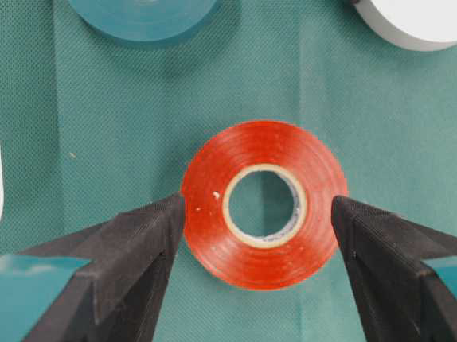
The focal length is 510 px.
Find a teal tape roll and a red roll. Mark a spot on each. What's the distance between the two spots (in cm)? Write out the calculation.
Teal tape roll: at (135, 23), depth ~ 21.6 cm
Red roll: at (279, 260), depth ~ 22.3 cm
Difference across the image ~ 11.9 cm
Depth difference = 22.3 - 21.6 = 0.7 cm
Total distance = sqrt(difference across the image**2 + depth difference**2) = sqrt(11.9**2 + 0.7**2) = 11.9 cm
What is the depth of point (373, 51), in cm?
24.2
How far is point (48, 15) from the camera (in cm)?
22.7
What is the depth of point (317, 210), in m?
0.223
